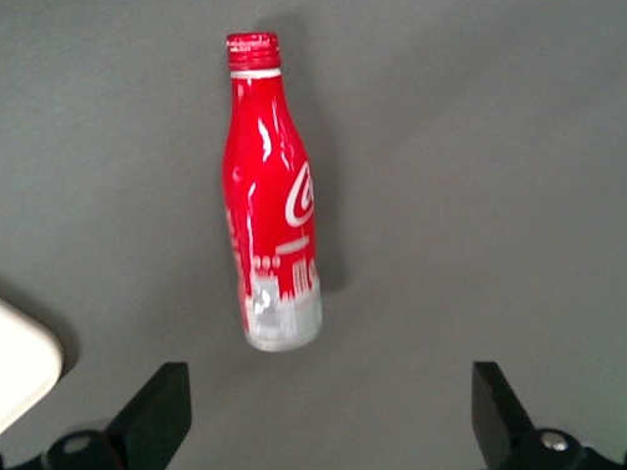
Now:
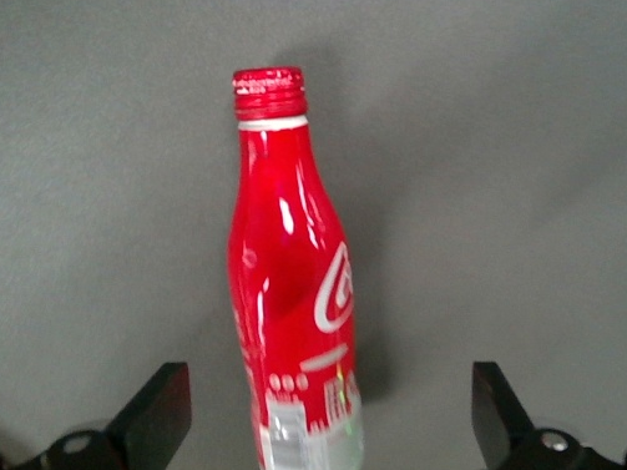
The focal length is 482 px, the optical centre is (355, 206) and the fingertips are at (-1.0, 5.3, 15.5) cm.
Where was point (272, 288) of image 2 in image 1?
[254, 194]
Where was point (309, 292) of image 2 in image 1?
[281, 196]
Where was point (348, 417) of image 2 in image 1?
[309, 292]
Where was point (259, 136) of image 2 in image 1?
[246, 82]
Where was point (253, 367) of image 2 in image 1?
[240, 251]
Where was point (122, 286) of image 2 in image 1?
[139, 196]
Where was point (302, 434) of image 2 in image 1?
[276, 301]
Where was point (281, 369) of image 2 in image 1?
[261, 252]
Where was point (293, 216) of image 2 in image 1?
[271, 140]
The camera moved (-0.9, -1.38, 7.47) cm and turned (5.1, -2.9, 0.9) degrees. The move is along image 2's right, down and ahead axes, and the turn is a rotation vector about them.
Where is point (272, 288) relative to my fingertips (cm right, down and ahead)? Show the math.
Match in image 1: (254, 194)
Lens distortion: small
With the camera's turn undone = (254, 194) rotated by (-5.1, 2.9, -0.9) degrees = (279, 238)
Parallax in y = 238 - 288 = -50 px
Pixels from centre = 238 - 206 = 32 px
Depth = (focal length * move down - pixels from centre * move ahead) / parallax = (482 * (-1.38) - 32 * 7.47) / (-50) = (-665.16 - 239.04) / (-50) = -904.2 / (-50) = 18.1 cm
Right of the camera = (x - centre x) * depth / focal length = (272 - 355) * 18.1 / 482 = -3.1 cm
Down from the camera = (y - centre y) * depth / focal length = (288 - 206) * 18.1 / 482 = 3.1 cm
From the fingertips = (right, down, depth) - fingertips = (-3.1, 3.1, 18.1) - (-1.0, 5.3, 15.5) = (-2.1, -2.2, 2.6) cm
Is that point where the fingertips would close? no
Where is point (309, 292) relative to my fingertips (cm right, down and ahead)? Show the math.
Match in image 1: (281, 196)
Lens distortion: small
With the camera's turn undone = (281, 196) rotated by (-5.1, 2.9, -0.9) degrees = (306, 240)
Parallax in y = 240 - 292 = -52 px
Pixels from centre = 240 - 206 = 34 px
Depth = (focal length * move down - pixels from centre * move ahead) / parallax = (482 * (-1.38) - 34 * 7.47) / (-52) = (-665.16 - 253.98) / (-52) = -919.14 / (-52) = 17.7 cm
Right of the camera = (x - centre x) * depth / focal length = (309 - 355) * 17.7 / 482 = -1.7 cm
Down from the camera = (y - centre y) * depth / focal length = (292 - 206) * 17.7 / 482 = 3.2 cm
From the fingertips = (right, down, depth) - fingertips = (-1.7, 3.2, 17.7) - (-1.0, 5.3, 15.5) = (-0.7, -2.1, 2.2) cm
Is that point where the fingertips would close? no
